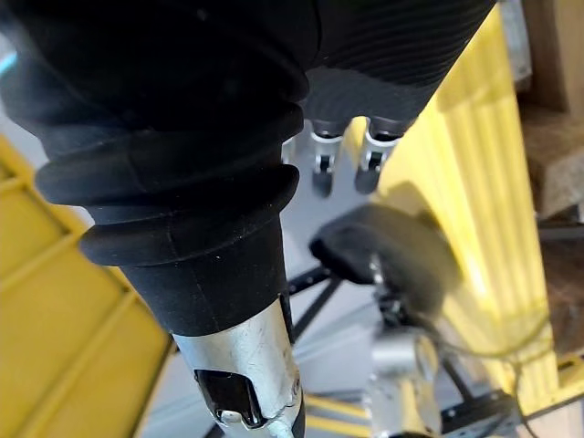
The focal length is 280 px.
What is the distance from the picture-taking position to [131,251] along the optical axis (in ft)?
0.207

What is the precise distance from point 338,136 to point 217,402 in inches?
5.42

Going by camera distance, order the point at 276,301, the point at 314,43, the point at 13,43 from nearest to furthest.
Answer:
the point at 13,43
the point at 314,43
the point at 276,301

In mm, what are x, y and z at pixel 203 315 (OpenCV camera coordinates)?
(-23, 24, 79)

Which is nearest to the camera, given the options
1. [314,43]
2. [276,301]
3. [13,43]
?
[13,43]

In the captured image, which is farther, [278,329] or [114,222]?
[278,329]

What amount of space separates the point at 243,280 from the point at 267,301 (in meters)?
0.014

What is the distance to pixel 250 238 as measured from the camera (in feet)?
0.239

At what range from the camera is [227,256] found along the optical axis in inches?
2.81

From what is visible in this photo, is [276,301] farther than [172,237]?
Yes

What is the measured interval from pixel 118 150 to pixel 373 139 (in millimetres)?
124

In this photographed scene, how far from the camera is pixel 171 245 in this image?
0.061 meters

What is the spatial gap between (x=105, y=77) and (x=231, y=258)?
0.045 metres

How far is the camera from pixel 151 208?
0.202 feet

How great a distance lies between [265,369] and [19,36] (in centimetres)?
10.0

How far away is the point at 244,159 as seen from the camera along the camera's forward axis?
0.059 m

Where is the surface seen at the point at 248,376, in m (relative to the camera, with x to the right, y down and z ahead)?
(-0.012, 0.050, 0.095)

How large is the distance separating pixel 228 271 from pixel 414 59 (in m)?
0.080

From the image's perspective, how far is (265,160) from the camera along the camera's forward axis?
0.066 m

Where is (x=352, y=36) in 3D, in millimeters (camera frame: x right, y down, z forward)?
(16, -47, 67)

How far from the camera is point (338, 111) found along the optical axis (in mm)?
110

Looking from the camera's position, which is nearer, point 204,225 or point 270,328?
point 204,225

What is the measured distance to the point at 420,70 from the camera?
0.278 ft
